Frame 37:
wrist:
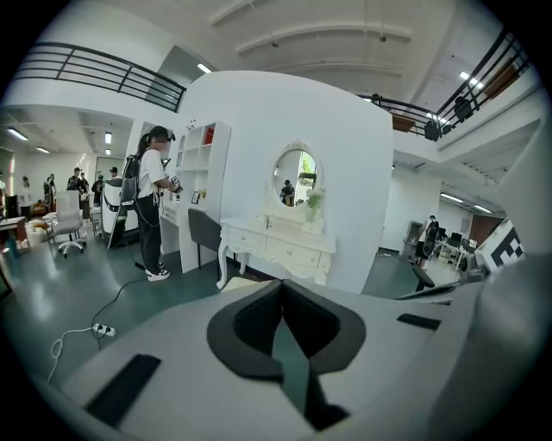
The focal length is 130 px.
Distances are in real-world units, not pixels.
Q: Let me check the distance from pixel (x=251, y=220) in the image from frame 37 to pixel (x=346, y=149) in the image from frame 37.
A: About 1.12 metres.
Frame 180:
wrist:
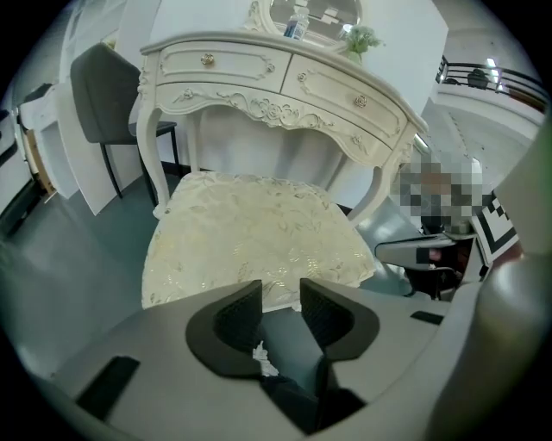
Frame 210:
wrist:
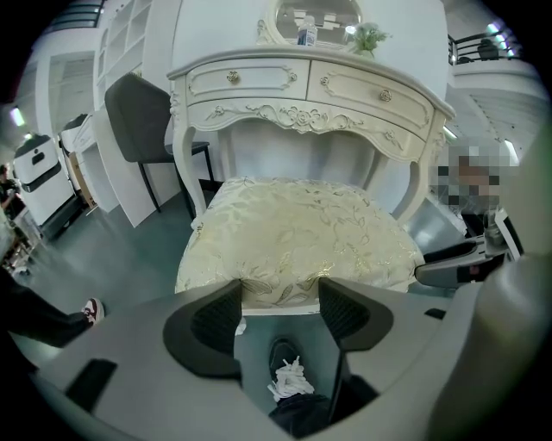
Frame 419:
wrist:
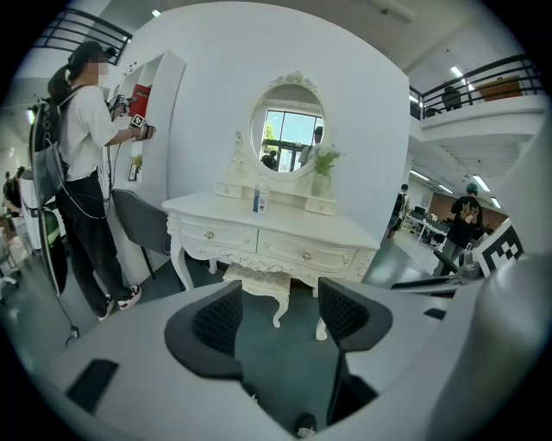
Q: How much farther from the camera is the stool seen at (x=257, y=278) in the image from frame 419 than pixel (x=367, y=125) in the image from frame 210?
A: 0.37 metres.
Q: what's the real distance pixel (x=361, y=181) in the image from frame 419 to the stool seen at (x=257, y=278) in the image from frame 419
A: About 0.88 metres.
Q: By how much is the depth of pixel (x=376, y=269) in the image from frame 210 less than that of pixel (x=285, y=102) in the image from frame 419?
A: 0.56 metres.
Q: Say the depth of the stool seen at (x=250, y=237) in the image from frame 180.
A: About 0.15 metres.
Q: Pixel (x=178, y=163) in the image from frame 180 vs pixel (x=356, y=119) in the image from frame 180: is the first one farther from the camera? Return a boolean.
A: True
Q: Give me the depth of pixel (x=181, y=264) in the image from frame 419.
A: About 0.63 metres.
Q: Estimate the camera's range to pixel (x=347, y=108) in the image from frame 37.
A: About 0.96 metres.
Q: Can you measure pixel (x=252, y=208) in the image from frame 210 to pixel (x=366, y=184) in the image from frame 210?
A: About 0.82 metres.
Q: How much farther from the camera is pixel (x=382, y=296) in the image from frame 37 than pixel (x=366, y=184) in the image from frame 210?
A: 0.64 metres.
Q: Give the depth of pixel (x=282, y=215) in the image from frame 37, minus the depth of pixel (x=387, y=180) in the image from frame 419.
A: 0.55 metres.
